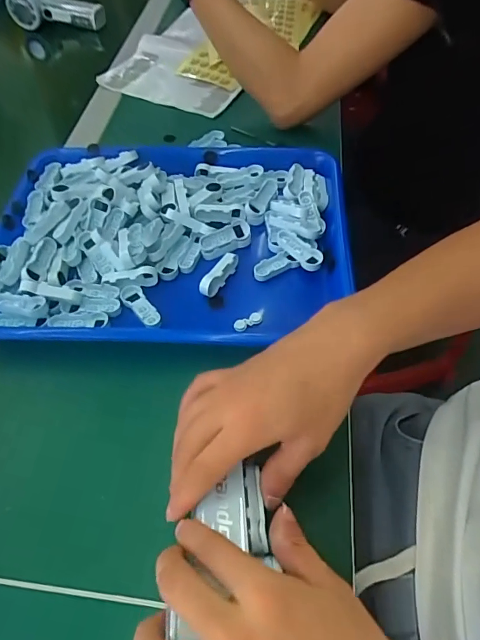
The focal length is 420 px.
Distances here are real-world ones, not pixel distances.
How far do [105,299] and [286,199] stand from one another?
201mm

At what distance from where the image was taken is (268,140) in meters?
0.494

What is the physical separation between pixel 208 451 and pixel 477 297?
0.647 ft

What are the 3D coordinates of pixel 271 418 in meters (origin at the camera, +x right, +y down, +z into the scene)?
(0.017, 0.055, 0.236)

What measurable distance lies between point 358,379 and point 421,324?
0.059 metres

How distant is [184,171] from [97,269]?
0.153 meters

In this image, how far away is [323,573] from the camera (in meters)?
0.212

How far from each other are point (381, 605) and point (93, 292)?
0.330 m

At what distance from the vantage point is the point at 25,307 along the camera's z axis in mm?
357

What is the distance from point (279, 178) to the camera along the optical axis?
1.511ft

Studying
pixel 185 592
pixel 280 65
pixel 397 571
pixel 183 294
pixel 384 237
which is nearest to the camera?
pixel 185 592

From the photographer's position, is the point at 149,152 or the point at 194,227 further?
the point at 149,152

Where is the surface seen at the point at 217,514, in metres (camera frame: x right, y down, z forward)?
(-0.013, 0.113, 0.248)

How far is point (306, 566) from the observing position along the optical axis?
0.707ft

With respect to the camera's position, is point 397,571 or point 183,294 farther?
point 183,294

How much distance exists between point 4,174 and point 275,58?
767 mm

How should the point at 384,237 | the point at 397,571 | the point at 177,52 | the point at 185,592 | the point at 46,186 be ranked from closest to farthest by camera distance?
the point at 185,592 < the point at 397,571 < the point at 46,186 < the point at 177,52 < the point at 384,237

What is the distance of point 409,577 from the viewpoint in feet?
0.998

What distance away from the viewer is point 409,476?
364 mm

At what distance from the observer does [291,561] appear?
0.219m

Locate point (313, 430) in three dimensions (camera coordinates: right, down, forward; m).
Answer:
(0.042, 0.063, 0.242)

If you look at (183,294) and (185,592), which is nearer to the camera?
(185,592)

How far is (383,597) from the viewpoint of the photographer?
0.300 meters
